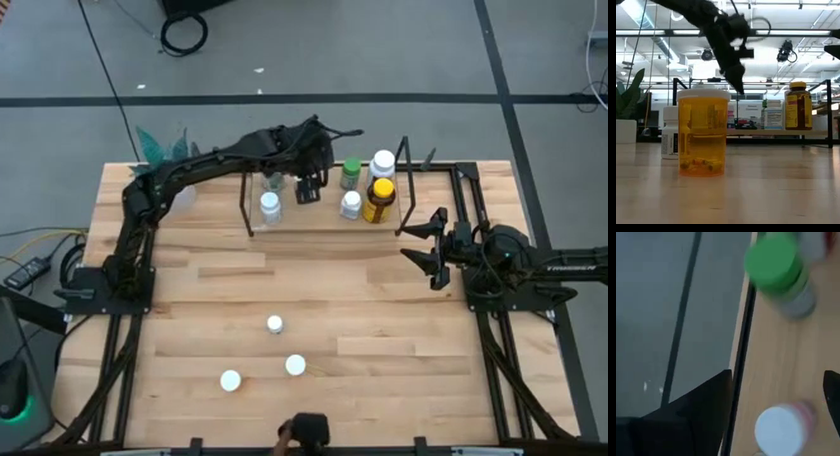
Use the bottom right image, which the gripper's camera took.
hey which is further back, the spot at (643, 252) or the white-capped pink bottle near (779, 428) My answer is the spot at (643, 252).
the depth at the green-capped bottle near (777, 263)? Maybe 14.4cm.
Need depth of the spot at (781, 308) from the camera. It's roughly 19.1cm from the lens.
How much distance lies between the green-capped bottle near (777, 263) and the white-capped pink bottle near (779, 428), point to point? It's about 12.1cm.
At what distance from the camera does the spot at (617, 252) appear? Approximately 221.2cm.
